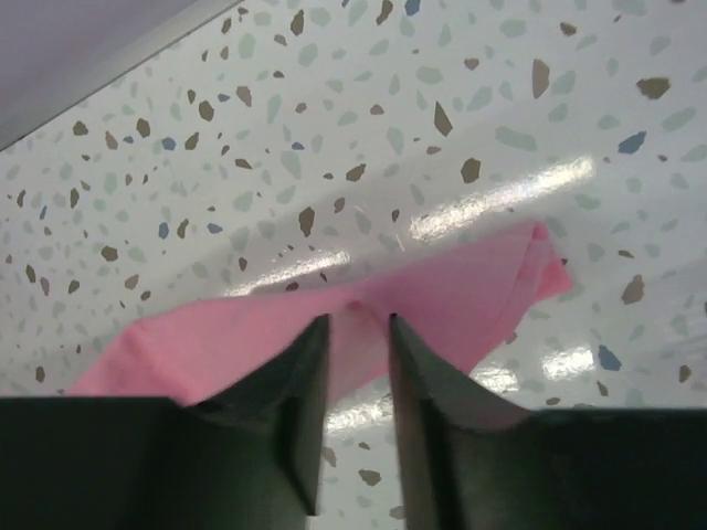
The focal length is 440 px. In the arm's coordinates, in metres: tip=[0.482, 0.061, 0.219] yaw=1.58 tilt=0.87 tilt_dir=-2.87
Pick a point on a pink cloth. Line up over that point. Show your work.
Pink cloth: at (465, 297)
Going straight down, the gripper lands at: (435, 282)
Error right in the image ≈ 0.024 m
Error up in the image ≈ -0.011 m
Image right, in the arm's axes = (cos(yaw), sin(yaw)) = (cos(1.58), sin(1.58)) = (-0.009, 1.000)
Image up, in the arm's axes = (-sin(yaw), cos(yaw)) = (-1.000, -0.009)
Move = error right × image right + error up × image up = 0.024 × (-0.009, 1.000) + (-0.011) × (-1.000, -0.009) = (0.011, 0.024) m
Target = tip + move = (0.482, 0.061) + (0.011, 0.024) = (0.493, 0.085) m
Length of the move = √(0.011² + 0.024²) = 0.026 m
Lined up before the move (within 0.02 m)? 0.026 ≥ 0.02, so no
